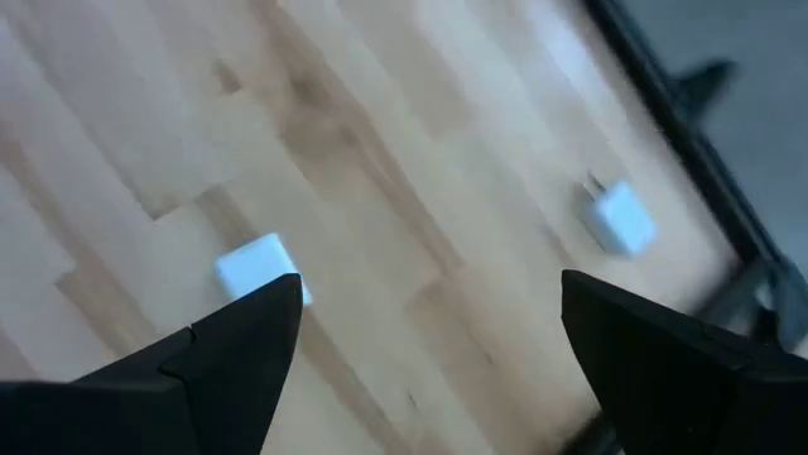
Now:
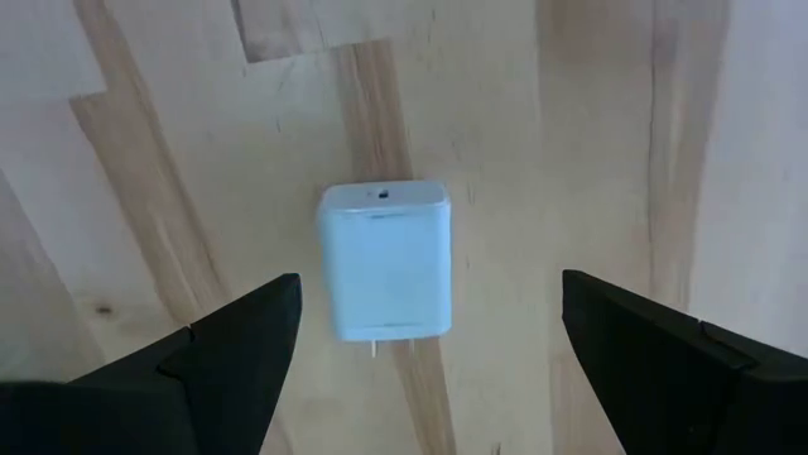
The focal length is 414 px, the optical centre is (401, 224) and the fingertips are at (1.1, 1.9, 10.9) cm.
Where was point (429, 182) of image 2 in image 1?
[269, 235]
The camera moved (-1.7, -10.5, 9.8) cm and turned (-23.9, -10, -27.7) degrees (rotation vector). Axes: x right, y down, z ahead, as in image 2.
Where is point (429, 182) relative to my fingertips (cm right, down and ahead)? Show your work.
Match in image 1: (269, 235)
Lens distortion: small
Without the rotation = (269, 235) rotated by (23.9, 10, 27.7) degrees = (388, 11)
Shift in y = 11 - 182 = -171 px
Pixels from centre = 11 - 224 = -213 px
Depth = (focal length × move down - pixels from centre × move ahead) / shift = (414 × (-10.5) - (-213) × 9.8) / (-171) = (-4347 - (-2087.4)) / (-171) = -2259.6 / (-171) = 13.2 cm
Right of the camera = (x - centre x) × depth / focal length = (429 - 401) × 13.2 / 414 = 0.9 cm
Down from the camera = (y - centre y) × depth / focal length = (182 - 224) × 13.2 / 414 = -1.3 cm
From the fingertips = (right, down, depth) - fingertips = (0.9, -1.3, 13.2) - (1.1, 1.9, 10.9) = (-0.2, -3.2, 2.3) cm
Between the fingers? no
